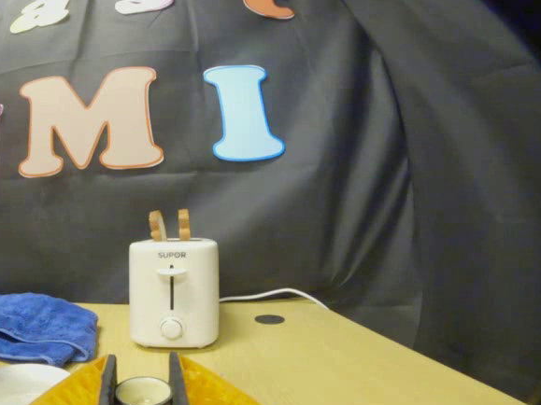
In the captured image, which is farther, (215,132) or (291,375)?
(215,132)

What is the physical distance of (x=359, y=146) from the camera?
0.788m

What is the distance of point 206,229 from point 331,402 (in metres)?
0.519

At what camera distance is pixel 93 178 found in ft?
2.021

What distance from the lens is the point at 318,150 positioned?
0.746 metres

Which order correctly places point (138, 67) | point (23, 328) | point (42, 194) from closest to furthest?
point (23, 328)
point (42, 194)
point (138, 67)

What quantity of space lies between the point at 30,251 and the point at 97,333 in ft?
1.245

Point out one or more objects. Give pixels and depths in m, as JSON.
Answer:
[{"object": "wooden table", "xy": [341, 380], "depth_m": 0.300}, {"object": "blue towel", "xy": [13, 326], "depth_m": 0.254}, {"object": "small teacup lid", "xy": [143, 394], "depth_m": 0.093}, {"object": "white toaster", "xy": [171, 291], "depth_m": 0.370}]

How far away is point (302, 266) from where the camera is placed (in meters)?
0.723

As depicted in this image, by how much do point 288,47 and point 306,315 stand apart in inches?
31.20

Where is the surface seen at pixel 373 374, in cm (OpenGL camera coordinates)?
(15.7, -22.7, -31.2)

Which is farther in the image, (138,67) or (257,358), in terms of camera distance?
(138,67)

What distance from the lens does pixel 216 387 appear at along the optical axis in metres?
0.099

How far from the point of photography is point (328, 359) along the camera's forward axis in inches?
14.28

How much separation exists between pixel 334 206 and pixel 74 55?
828mm

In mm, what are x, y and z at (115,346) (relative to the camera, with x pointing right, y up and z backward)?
(-212, -245, -346)

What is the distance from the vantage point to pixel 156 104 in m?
0.674

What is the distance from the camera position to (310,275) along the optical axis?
2.389 ft
